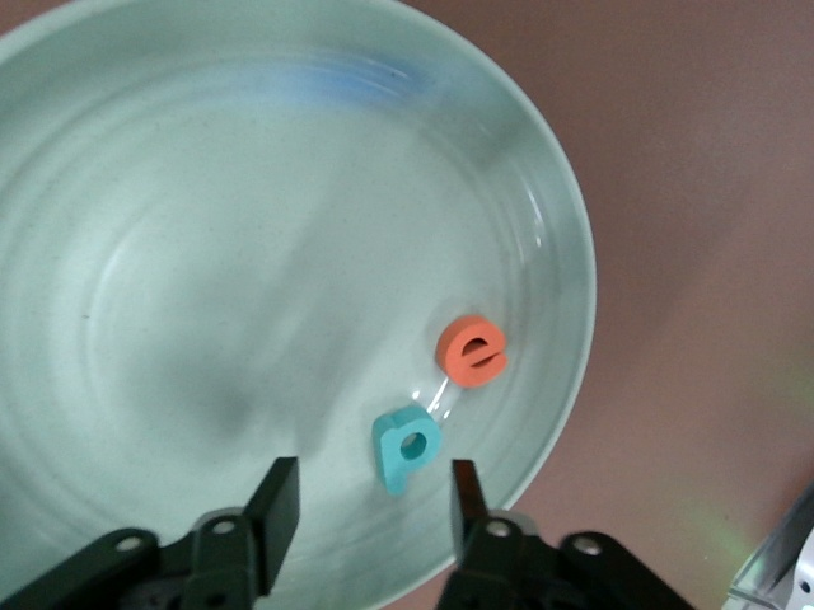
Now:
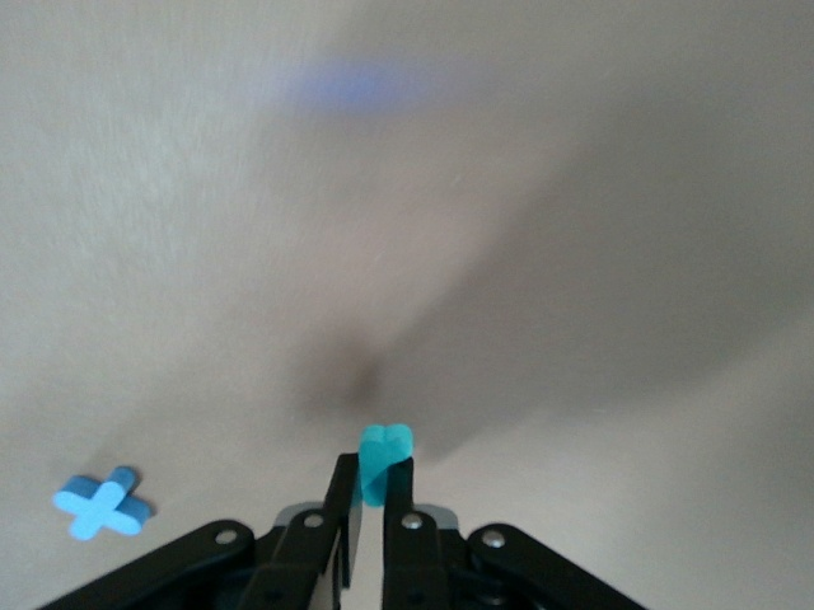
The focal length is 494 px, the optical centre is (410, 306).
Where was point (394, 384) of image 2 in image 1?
out of view
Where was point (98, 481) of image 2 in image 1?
out of view
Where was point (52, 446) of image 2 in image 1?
out of view
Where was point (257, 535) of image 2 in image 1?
on the gripper
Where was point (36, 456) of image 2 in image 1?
out of view
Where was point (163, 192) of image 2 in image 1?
out of view
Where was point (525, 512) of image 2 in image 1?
out of view
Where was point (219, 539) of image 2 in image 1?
on the gripper
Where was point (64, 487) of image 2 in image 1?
out of view
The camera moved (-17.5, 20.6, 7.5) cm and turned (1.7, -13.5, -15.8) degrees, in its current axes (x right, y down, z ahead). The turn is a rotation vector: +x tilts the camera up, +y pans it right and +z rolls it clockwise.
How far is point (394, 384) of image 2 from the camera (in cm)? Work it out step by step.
Same point in image 1: out of view, so can't triangulate
Estimated depth ≈ 16.7 cm
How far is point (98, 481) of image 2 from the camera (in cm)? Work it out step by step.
Same point in image 1: out of view, so can't triangulate
Estimated depth ≈ 17.4 cm
